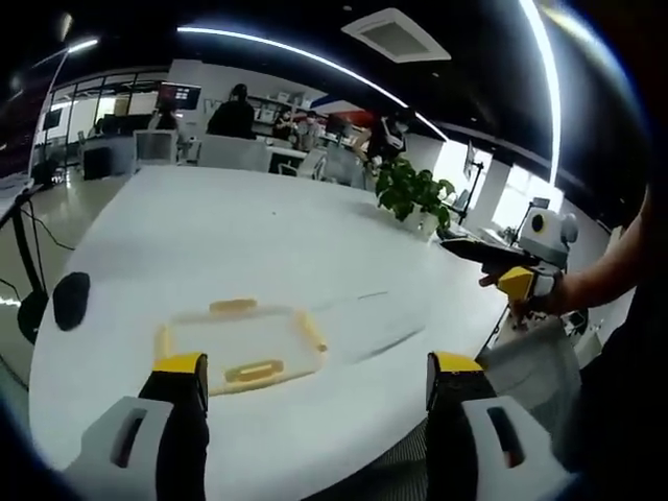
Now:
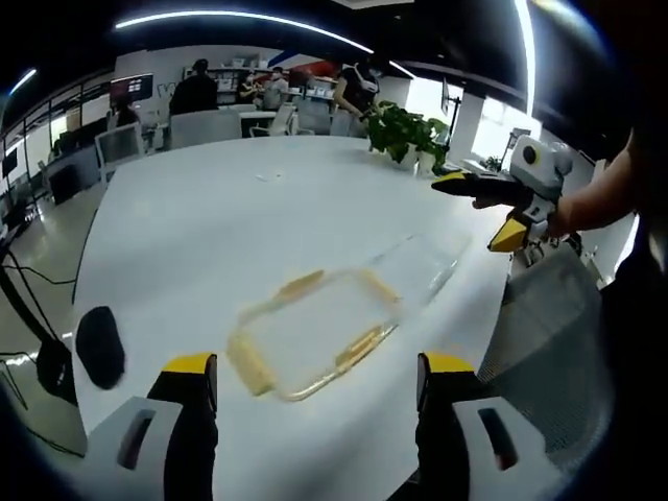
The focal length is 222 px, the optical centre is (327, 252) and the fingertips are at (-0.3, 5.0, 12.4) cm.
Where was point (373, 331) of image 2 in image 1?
[271, 363]
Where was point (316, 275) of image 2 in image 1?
[247, 302]
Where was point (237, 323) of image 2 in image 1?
[169, 321]
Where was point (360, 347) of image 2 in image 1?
[253, 373]
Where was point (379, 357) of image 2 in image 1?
[277, 392]
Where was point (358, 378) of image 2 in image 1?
[250, 404]
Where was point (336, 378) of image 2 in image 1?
[227, 394]
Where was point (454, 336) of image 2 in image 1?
[380, 399]
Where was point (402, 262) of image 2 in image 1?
[349, 315]
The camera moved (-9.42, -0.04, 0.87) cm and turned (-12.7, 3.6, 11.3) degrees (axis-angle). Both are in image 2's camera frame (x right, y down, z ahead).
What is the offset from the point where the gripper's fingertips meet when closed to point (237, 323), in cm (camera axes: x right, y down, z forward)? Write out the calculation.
In image 1: (169, 321)
Lens distortion: too large to triangulate
Estimated depth ≈ 21.4 cm
Right of the camera ≈ -9.6 cm
Down from the camera ≈ 7.5 cm
From the fingertips = (right, down, depth) − fingertips = (-9.6, 7.5, 21.4) − (-0.3, 5.0, 12.4) = (-9.3, 2.5, 9.0) cm
If I closed now, would that point be between the fingertips? no
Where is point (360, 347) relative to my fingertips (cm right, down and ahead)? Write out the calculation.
In image 1: (253, 373)
Lens distortion: too large to triangulate
Estimated depth ≈ 18.8 cm
Right of the camera ≈ 3.0 cm
Down from the camera ≈ 8.6 cm
From the fingertips = (right, down, depth) − fingertips = (3.0, 8.6, 18.8) − (-0.3, 5.0, 12.4) = (3.3, 3.6, 6.4) cm
If I closed now, would that point be between the fingertips? no
